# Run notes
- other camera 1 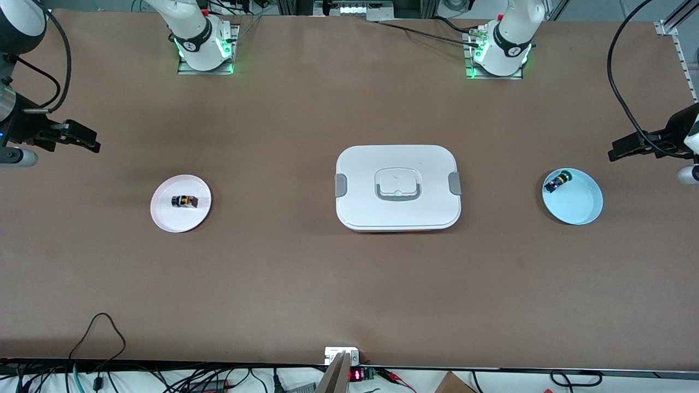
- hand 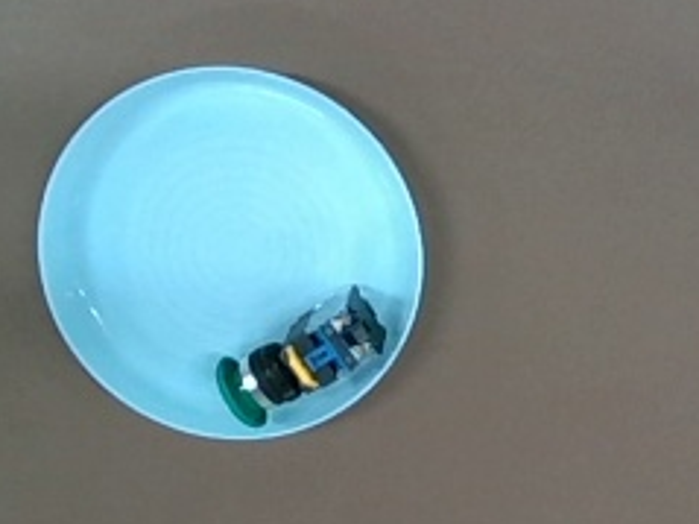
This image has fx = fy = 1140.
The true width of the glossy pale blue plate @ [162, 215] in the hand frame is 187 mm.
